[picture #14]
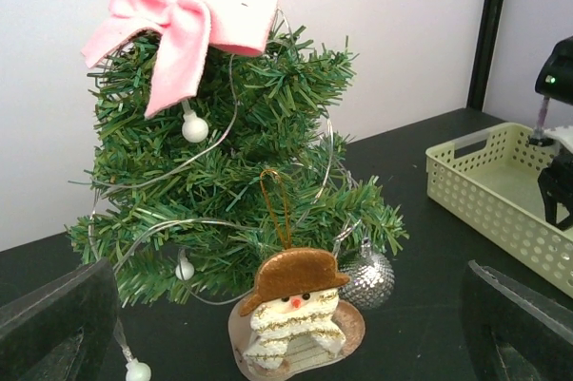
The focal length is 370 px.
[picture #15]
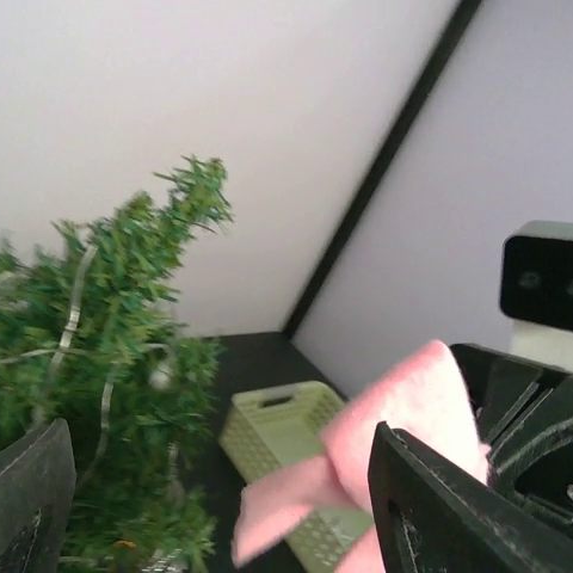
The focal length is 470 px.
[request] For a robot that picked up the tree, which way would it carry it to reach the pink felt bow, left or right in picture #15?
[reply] right
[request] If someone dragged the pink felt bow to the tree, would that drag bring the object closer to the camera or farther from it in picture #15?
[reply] farther
